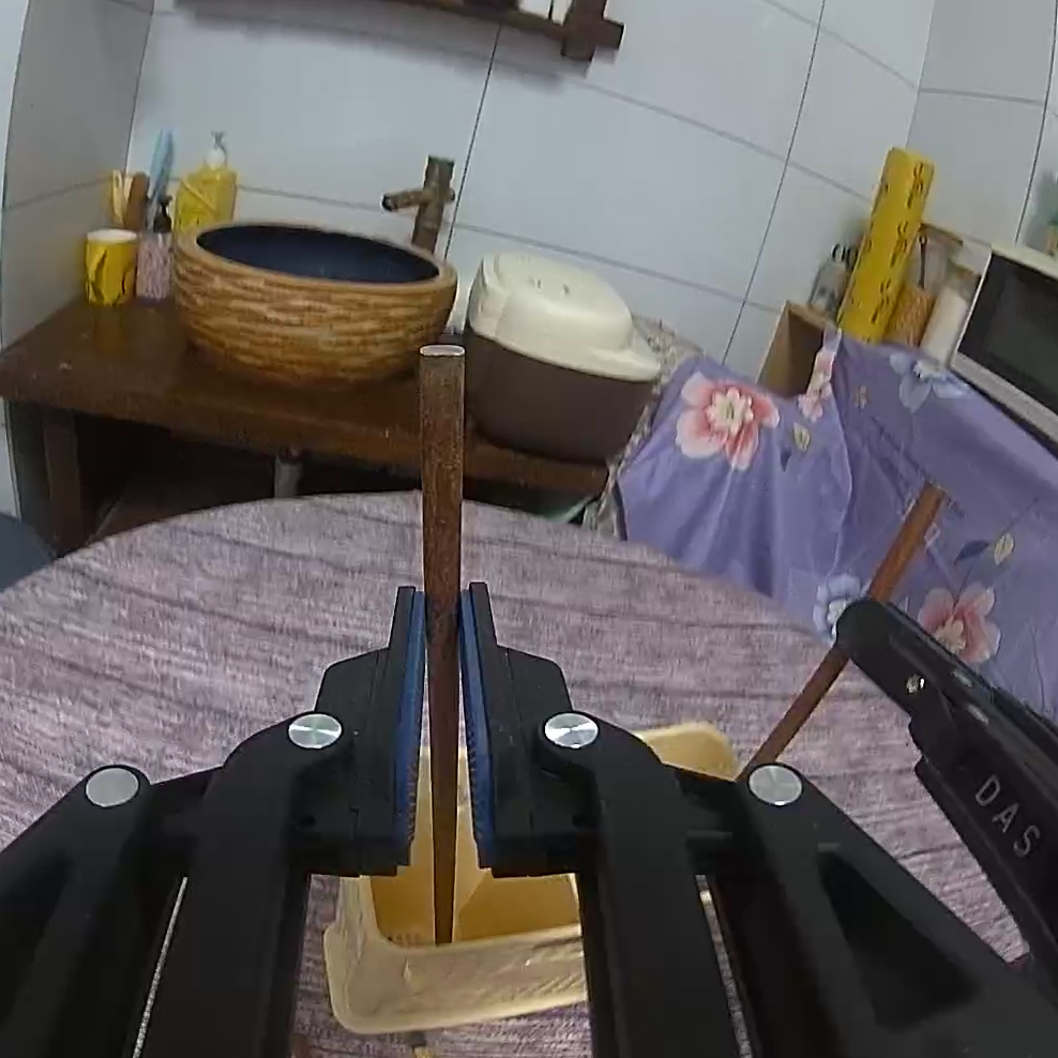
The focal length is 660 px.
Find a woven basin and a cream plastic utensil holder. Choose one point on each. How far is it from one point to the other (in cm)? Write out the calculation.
Woven basin: at (312, 302), depth ≈ 69.8 cm
Cream plastic utensil holder: at (462, 981), depth ≈ 16.0 cm
Offset across the image ≈ 35.8 cm
Depth offset = 69.8 − 16.0 = 53.8 cm
Distance = √(offset across the image² + depth offset²) = √(35.8² + 53.8²) = 64.6 cm
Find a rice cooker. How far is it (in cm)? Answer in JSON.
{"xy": [554, 349], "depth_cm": 68.3}
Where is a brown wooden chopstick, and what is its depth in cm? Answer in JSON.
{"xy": [442, 489], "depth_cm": 10.7}
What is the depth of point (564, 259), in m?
1.137
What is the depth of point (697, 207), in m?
1.103
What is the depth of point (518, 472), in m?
0.759
